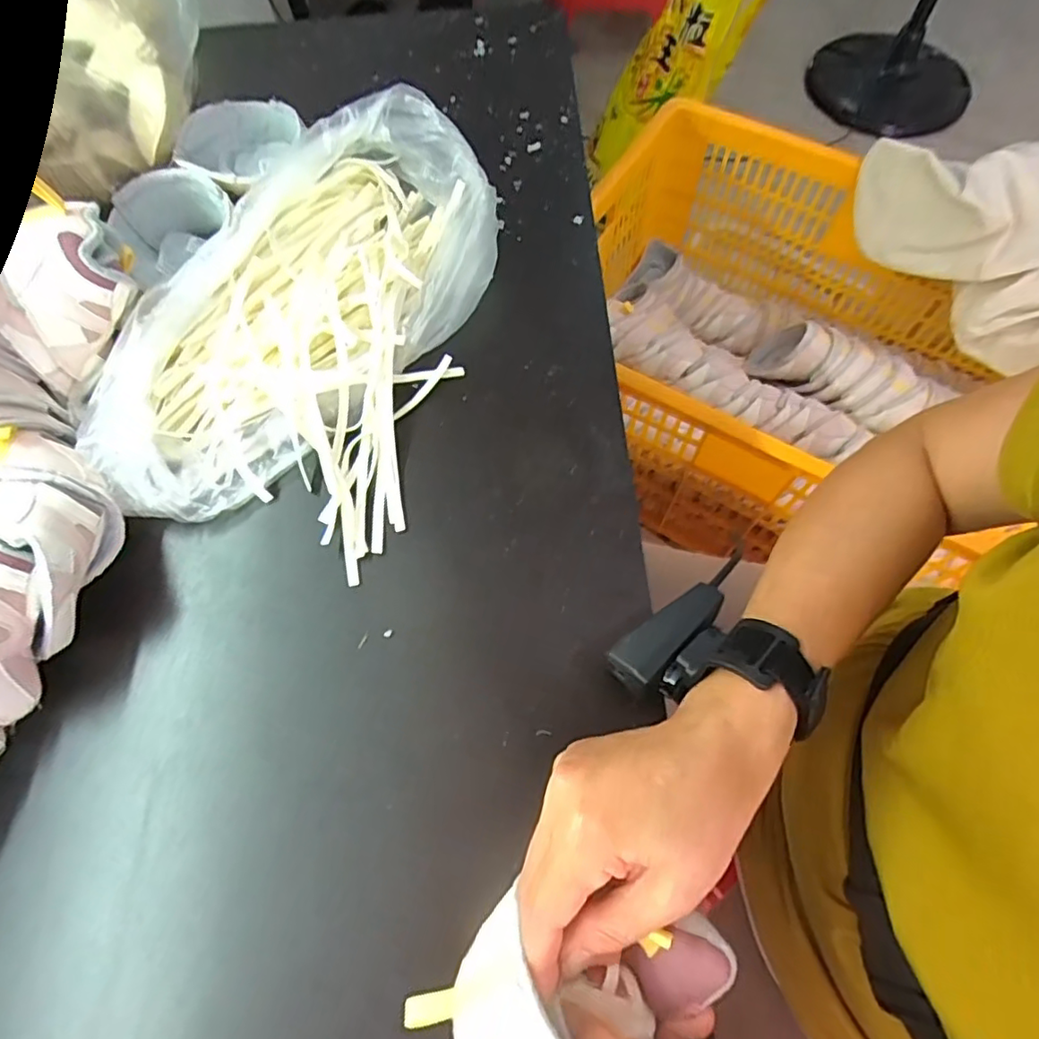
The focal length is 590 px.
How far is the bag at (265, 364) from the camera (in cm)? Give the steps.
Opposite edges: (345, 106), (213, 519)
Physical span: about 30.0 cm
Span in the image = sqrt((345 - 213)^2 + (519 - 106)^2) = 434 px
Depth = focal length * physical span / span in the image = 590 * 30.0 / 434 = 40.8 cm
